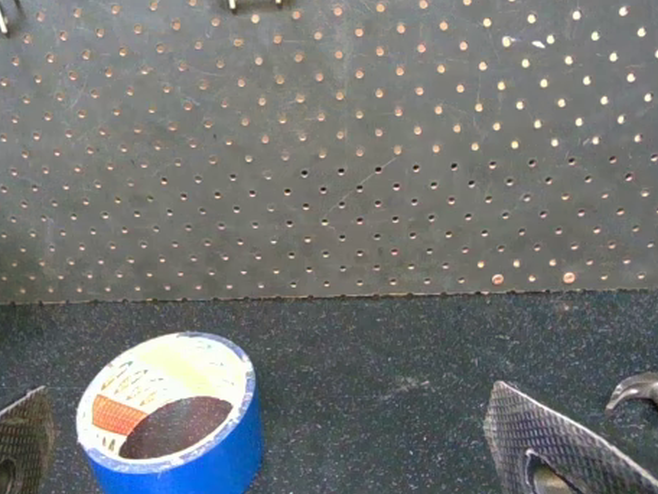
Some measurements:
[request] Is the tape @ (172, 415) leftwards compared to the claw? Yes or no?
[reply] yes
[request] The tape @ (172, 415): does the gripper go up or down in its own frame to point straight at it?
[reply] down
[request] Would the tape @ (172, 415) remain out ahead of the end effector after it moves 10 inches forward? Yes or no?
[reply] no
